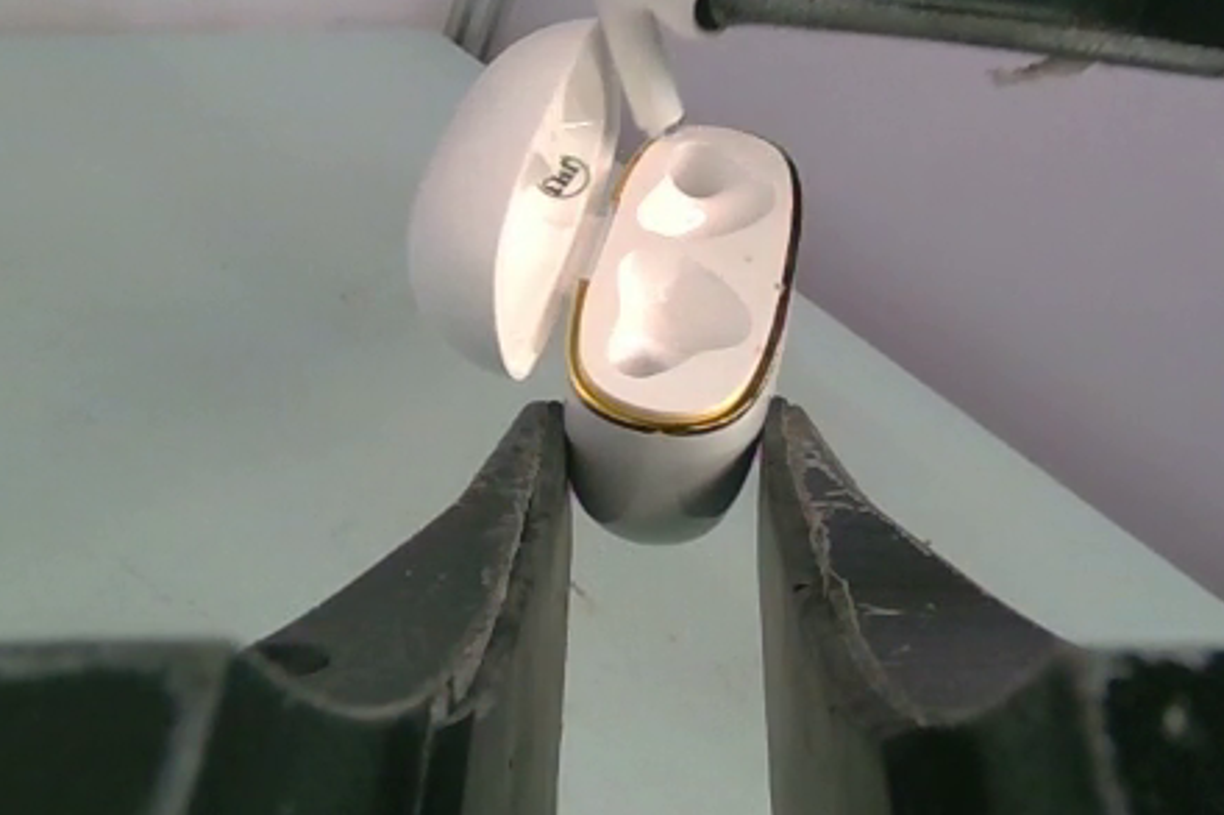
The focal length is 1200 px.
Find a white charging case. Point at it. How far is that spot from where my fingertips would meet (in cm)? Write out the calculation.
Where the fingertips would meet: at (675, 431), depth: about 14.9 cm
White charging case: at (616, 251), depth: about 13.5 cm
Ahead = object depth - fingertip depth = 13.5 - 14.9 = -1.4 cm
Right of the fingertips: about -0.6 cm
Down from the fingertips: about -2.2 cm
Straight-line distance = sqrt(ahead^2 + right^2 + down^2) = sqrt((-1.4)^2 + (-0.6)^2 + (-2.2)^2) = 2.7 cm
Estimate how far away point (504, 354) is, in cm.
12.1
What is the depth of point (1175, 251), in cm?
66.4
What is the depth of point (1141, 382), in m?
0.686
